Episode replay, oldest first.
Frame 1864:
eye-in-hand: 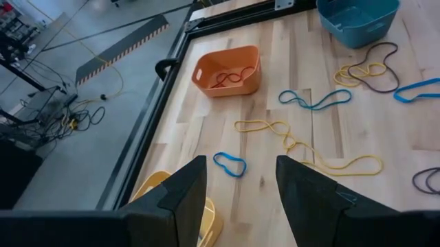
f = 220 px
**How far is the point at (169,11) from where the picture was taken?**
I'd say 3.19m.

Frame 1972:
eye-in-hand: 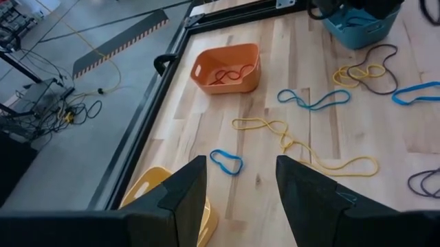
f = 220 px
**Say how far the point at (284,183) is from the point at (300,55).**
I get 0.47m.

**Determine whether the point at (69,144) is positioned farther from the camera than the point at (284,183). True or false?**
true

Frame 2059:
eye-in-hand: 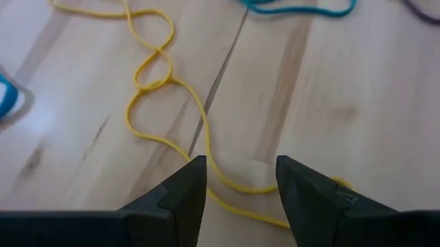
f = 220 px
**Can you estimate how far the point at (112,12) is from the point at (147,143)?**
That's roughly 0.10m.

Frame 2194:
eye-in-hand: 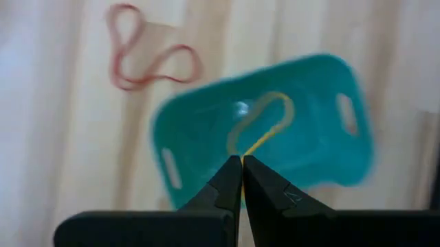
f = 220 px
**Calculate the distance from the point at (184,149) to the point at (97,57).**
Approximately 0.12m.

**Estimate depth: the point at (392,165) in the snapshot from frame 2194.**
That's 0.23m.

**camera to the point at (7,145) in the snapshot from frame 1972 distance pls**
About 1.98m from the camera.

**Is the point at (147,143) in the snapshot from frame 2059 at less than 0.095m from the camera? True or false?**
false

